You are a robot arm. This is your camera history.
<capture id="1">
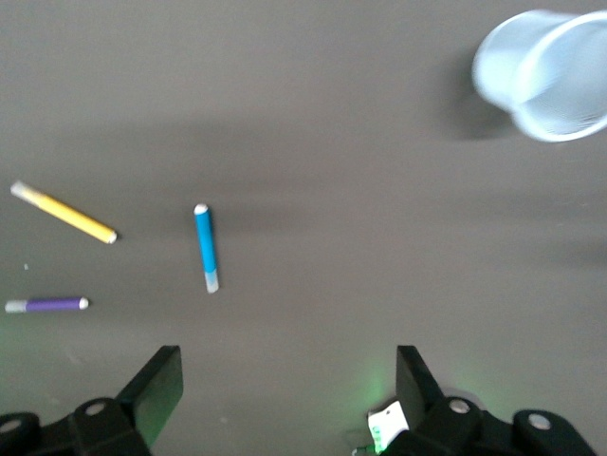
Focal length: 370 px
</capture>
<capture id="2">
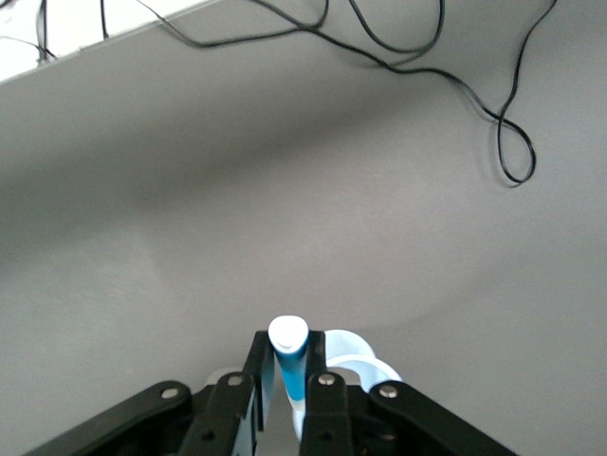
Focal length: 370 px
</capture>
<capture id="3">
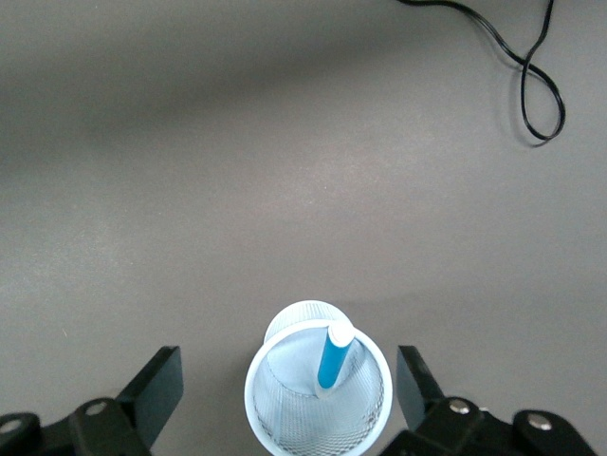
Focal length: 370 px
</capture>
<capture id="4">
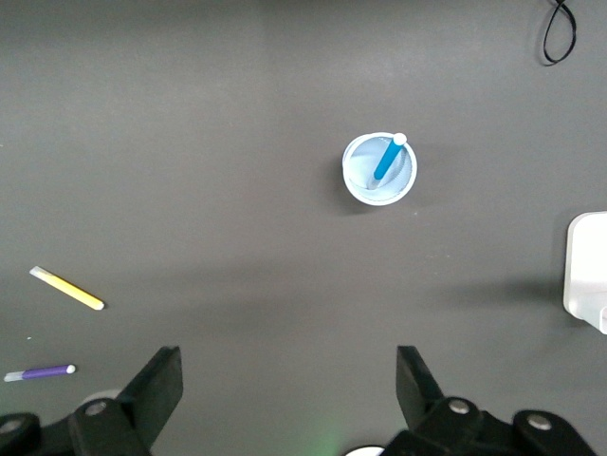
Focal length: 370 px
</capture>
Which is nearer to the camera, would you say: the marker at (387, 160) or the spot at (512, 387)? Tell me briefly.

the marker at (387, 160)

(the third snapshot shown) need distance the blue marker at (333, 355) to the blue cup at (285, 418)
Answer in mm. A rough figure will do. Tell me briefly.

Roughly 78 millimeters.

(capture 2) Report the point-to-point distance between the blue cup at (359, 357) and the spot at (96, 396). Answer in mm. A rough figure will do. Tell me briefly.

Roughly 282 millimeters in a straight line.

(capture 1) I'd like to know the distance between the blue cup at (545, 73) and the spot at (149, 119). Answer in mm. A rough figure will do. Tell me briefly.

Around 403 millimeters.

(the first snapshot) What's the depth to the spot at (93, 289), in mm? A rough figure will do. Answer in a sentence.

I'd estimate 539 millimeters.

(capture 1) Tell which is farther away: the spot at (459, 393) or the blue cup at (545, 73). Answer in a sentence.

The spot at (459, 393) is further away.

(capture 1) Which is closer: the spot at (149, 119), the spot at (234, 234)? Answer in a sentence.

The spot at (149, 119) is nearer the lens.

